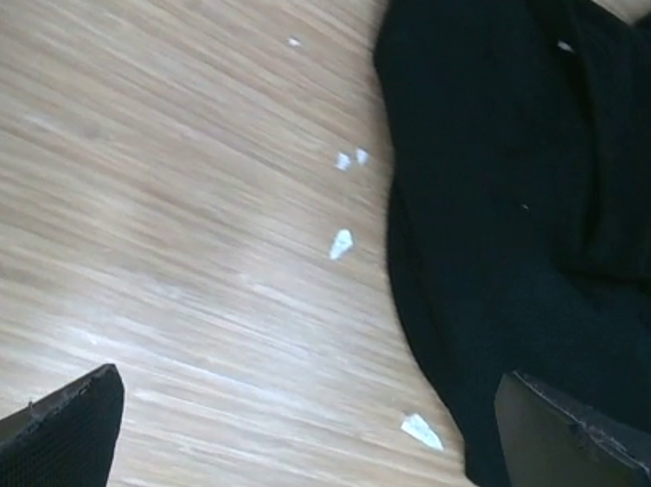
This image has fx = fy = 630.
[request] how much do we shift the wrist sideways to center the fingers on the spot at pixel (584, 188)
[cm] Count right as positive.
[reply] 14.9
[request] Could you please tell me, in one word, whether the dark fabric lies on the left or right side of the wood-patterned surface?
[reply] Right
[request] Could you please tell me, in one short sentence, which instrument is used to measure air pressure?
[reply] A barometer is used to measure air pressure.
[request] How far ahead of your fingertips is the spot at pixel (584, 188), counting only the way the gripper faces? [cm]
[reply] 19.2
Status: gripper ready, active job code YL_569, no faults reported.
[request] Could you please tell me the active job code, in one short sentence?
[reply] The active job code is YL_569.
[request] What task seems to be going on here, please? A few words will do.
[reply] Possibly clearing up small white scraps
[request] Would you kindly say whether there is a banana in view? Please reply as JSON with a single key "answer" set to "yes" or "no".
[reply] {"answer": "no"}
